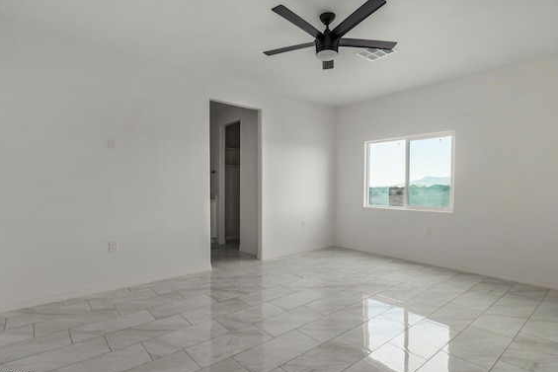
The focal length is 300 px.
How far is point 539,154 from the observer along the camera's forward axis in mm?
3576

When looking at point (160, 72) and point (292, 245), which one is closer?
point (160, 72)

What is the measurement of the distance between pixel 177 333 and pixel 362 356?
1457mm

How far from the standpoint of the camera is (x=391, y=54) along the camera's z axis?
3.49m

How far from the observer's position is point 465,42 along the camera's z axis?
3.20 m

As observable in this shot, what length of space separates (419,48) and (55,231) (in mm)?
4375

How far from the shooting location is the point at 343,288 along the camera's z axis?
11.5 feet

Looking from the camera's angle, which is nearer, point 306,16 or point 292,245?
point 306,16

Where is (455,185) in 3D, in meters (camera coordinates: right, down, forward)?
(2.58, -0.02, 4.32)

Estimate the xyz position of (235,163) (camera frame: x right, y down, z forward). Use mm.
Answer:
(-991, -521, 6832)

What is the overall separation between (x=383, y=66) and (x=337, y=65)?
0.61 m

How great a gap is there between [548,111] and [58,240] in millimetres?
5677

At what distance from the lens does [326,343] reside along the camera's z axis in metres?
2.27

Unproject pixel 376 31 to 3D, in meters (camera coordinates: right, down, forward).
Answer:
(0.97, -1.53, 2.94)

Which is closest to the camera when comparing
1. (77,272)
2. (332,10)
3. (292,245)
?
(332,10)

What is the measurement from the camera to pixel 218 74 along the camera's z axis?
4.22m

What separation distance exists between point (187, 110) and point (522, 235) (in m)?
4.60

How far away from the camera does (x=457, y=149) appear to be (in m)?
4.29

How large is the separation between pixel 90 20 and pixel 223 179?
3691 mm

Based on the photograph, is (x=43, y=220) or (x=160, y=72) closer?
(x=43, y=220)

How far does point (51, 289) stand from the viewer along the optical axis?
307 centimetres

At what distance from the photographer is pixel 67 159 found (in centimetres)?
315

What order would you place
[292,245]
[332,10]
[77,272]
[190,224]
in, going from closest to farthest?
[332,10]
[77,272]
[190,224]
[292,245]
